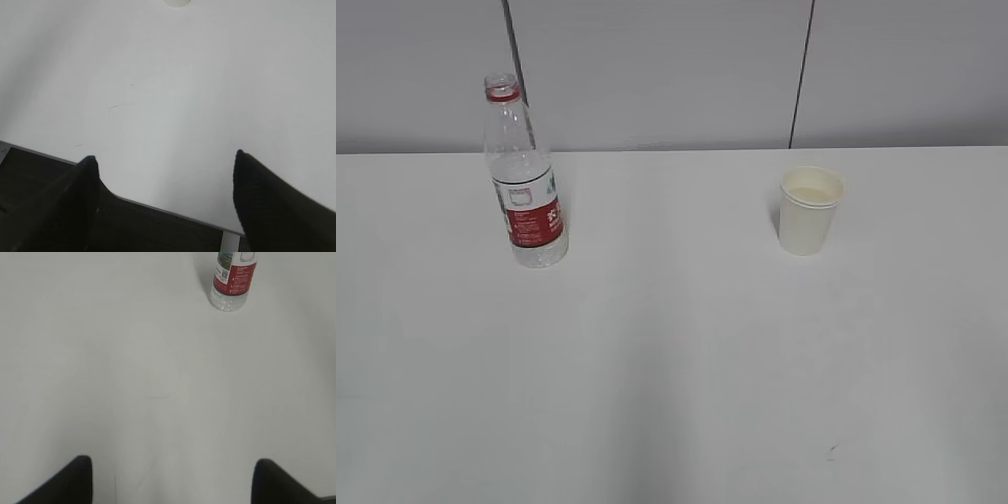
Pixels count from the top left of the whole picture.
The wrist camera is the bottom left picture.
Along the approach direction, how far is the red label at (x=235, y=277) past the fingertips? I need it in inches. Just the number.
15.3
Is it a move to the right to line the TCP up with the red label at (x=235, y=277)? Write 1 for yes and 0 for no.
1
